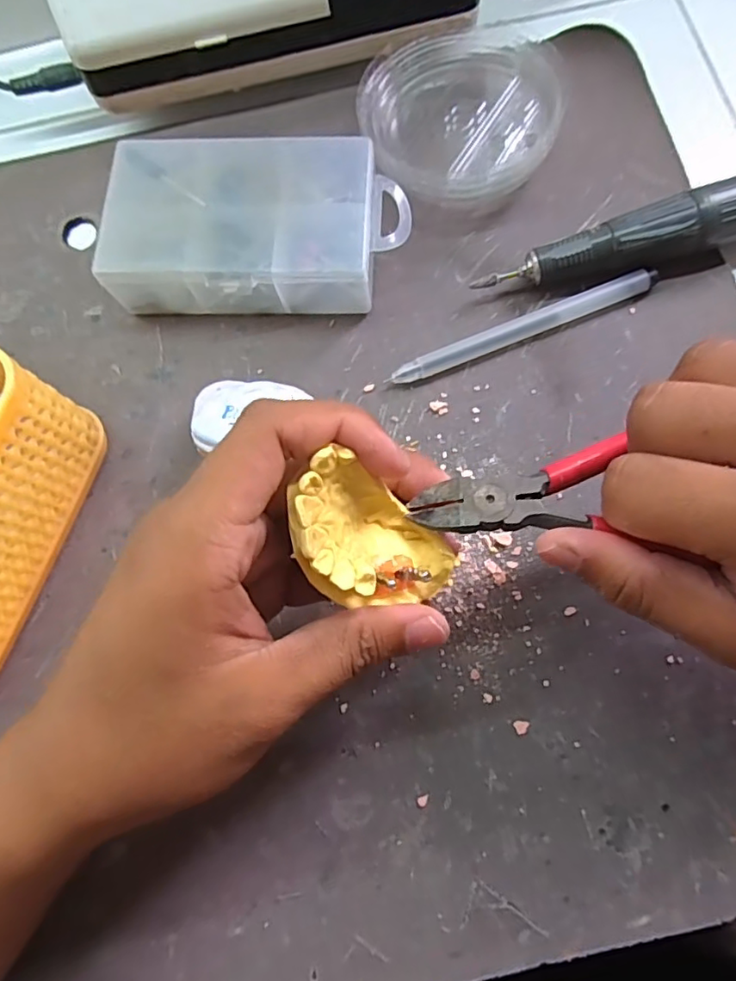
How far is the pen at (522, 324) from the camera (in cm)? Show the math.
Opposite edges: (386, 381), (654, 277)
Real size across the line of sight ≈ 12.8 cm
Size in pixels = √((654 - 386)² + (381 - 277)²) = 287 px
Focal length ≈ 580 px
Distance from the camera = focal length · real size / size in pixels = 580 · 12.8 / 287 = 25.9 cm
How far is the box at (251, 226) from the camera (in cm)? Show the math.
Opposite edges: (97, 230), (411, 230)
Real size across the line of sight ≈ 14.3 cm
Size in pixels = 411 - 97 = 314 px
Distance from the camera = focal length · real size / size in pixels = 580 · 14.3 / 314 = 26.4 cm
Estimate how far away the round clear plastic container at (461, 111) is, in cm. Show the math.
Opposite edges: (356, 114), (564, 114)
Real size across the line of sight ≈ 10.1 cm
Size in pixels = 564 - 356 = 208 px
Distance from the camera = focal length · real size / size in pixels = 580 · 10.1 / 208 = 28.2 cm
